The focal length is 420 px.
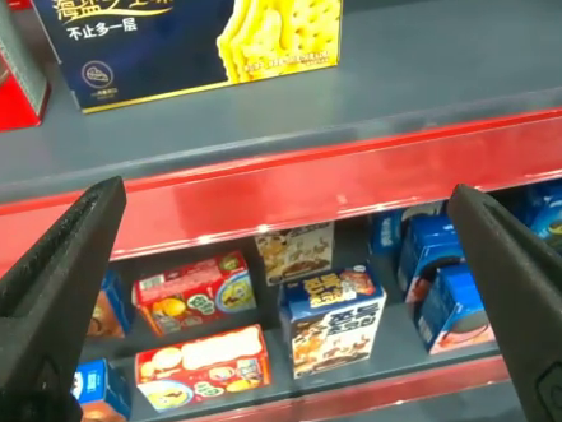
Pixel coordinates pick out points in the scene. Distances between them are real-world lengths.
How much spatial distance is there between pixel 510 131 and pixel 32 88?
0.271 metres

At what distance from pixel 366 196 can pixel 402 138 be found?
0.036 meters

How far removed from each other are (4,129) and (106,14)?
0.315 feet

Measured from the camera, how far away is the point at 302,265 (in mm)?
590

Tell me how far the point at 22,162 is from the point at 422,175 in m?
0.221

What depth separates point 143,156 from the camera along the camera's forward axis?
22.0 cm

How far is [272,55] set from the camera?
0.819 feet

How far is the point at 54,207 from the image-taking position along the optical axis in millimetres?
208

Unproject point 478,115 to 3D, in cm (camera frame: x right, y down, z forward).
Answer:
(10.9, -5.3, 24.0)

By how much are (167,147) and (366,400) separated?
428 millimetres

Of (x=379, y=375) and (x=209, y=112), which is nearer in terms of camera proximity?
(x=209, y=112)

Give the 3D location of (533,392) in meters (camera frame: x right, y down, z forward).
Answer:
(0.052, 0.037, 0.088)

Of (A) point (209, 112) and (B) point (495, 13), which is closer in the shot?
(A) point (209, 112)

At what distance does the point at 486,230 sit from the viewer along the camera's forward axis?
106 mm

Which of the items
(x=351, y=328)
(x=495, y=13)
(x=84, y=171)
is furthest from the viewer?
(x=351, y=328)

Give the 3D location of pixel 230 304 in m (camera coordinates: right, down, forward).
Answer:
(-0.069, 0.125, 0.559)

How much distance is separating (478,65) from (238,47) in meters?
0.147

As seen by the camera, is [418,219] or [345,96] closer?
[345,96]

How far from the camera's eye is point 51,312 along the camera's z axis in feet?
0.250

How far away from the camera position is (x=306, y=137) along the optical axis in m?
0.227

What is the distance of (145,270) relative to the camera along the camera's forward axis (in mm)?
540

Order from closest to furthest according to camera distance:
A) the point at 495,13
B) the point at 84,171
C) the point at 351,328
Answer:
the point at 84,171 → the point at 495,13 → the point at 351,328

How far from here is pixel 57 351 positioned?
0.079m
